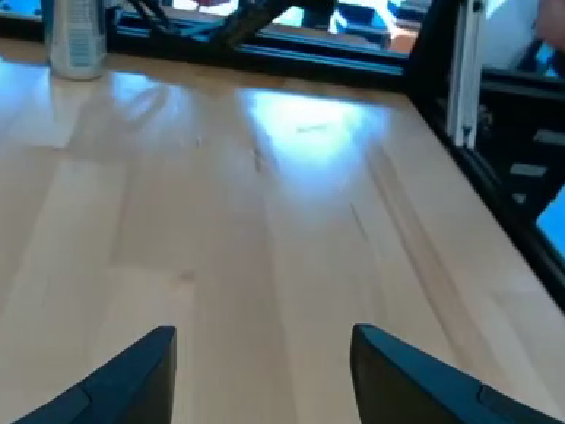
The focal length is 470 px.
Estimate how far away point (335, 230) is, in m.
0.316
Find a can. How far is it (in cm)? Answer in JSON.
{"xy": [82, 38], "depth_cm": 38.8}
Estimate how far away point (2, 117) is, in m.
0.352
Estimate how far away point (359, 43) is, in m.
0.539
